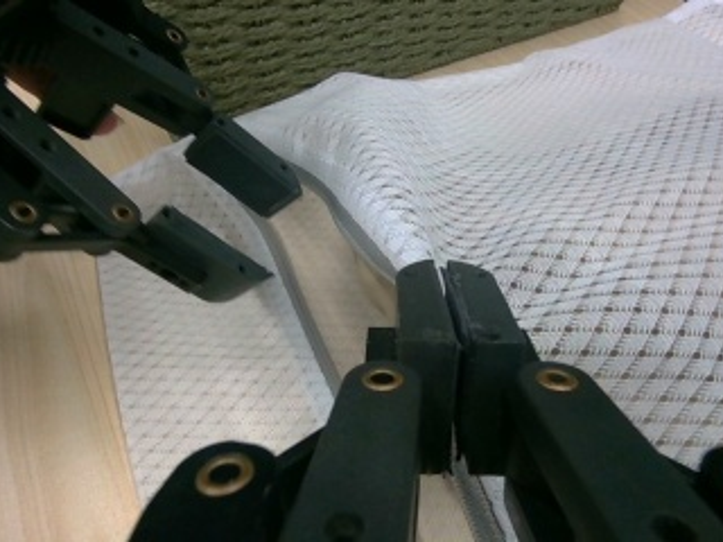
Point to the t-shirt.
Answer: Not in this picture
How far is point (294, 287) away from point (10, 342)? Answer in centimetres. Just the number.
Answer: 12.3
